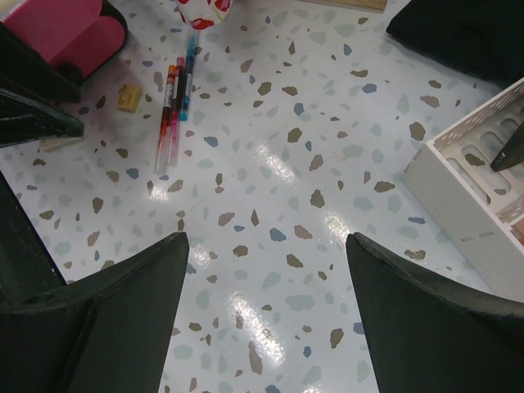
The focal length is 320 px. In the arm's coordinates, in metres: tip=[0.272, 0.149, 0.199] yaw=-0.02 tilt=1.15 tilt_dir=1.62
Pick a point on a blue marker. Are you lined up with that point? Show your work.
Blue marker: pixel (193, 36)
Going straight down, the gripper lands at: (298, 267)
Error right in the image ≈ -0.127 m
Error up in the image ≈ 0.295 m
Image right, in the arm's axes = (cos(yaw), sin(yaw)) = (cos(-0.02), sin(-0.02)) = (1.000, -0.020)
Image up, in the arm's axes = (-sin(yaw), cos(yaw)) = (0.020, 1.000)
Move = error right · image right + error up · image up = -0.127 · (1.000, -0.020) + 0.295 · (0.020, 1.000) = (-0.121, 0.298) m
Target = tip + move = (0.272, 0.149) + (-0.121, 0.298) = (0.151, 0.447) m
Distance to move = √((-0.121)² + 0.298²) = 0.322 m
Lined up (within 0.02 m)? 0.322 ≥ 0.02, so no
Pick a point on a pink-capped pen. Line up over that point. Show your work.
Pink-capped pen: pixel (178, 89)
Going straight down, the gripper lands at: (298, 267)
Error right in the image ≈ -0.139 m
Error up in the image ≈ 0.214 m
Image right, in the arm's axes = (cos(yaw), sin(yaw)) = (cos(-0.02), sin(-0.02)) = (1.000, -0.020)
Image up, in the arm's axes = (-sin(yaw), cos(yaw)) = (0.020, 1.000)
Move = error right · image right + error up · image up = -0.139 · (1.000, -0.020) + 0.214 · (0.020, 1.000) = (-0.135, 0.217) m
Target = tip + move = (0.272, 0.149) + (-0.135, 0.217) = (0.137, 0.366) m
Distance to move = √((-0.135)² + 0.217²) = 0.256 m
Already lined up (within 0.02 m)? 0.256 ≥ 0.02, so no
